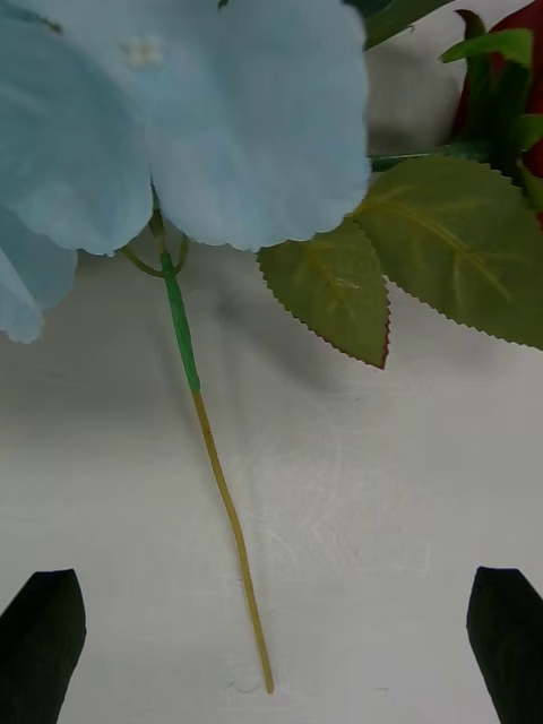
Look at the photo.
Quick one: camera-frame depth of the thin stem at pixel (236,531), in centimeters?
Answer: Estimated at 16.9 centimeters.
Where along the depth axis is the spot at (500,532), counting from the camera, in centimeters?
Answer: It's roughly 18.5 centimeters from the lens.
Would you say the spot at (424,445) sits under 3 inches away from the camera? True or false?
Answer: False
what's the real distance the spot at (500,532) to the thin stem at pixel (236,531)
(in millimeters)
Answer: About 111 millimeters, straight-line.
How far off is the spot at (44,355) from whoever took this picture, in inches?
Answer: Depth: 5.9 inches.
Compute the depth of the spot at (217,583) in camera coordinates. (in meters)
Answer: 0.172 meters or so.
